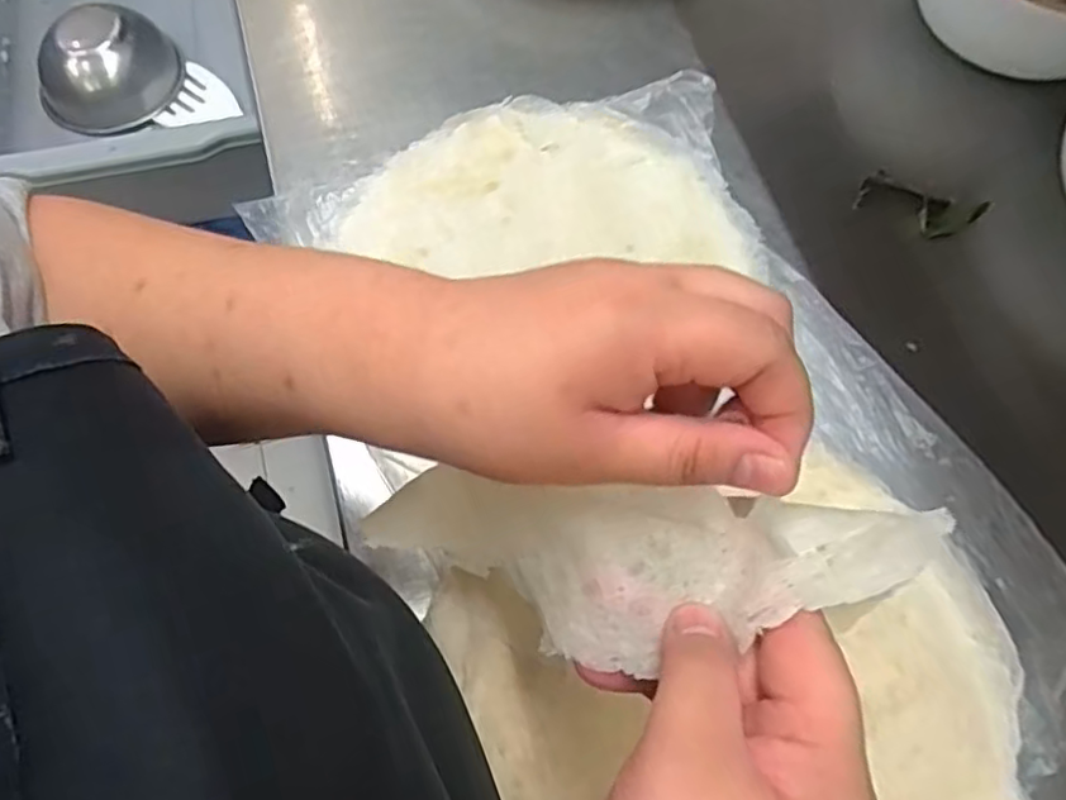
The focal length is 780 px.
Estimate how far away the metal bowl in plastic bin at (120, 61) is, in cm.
88.0
